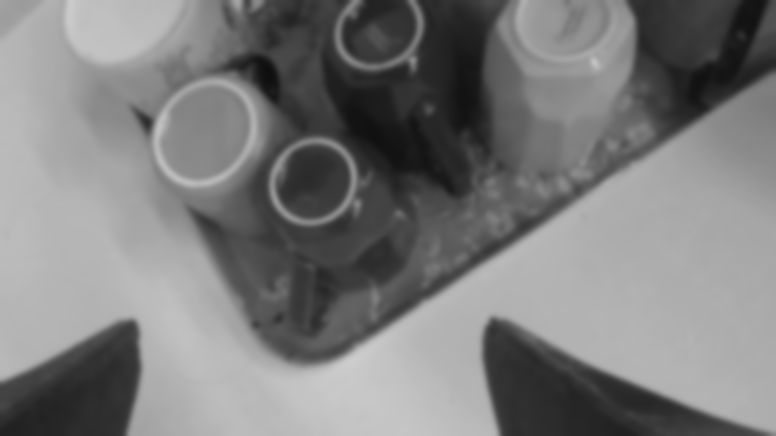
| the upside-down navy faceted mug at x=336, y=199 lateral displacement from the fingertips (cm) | right 1 |
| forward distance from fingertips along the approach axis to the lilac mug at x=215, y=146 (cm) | 20 |
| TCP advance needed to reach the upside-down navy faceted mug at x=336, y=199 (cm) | 13 |
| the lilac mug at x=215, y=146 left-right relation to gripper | left |
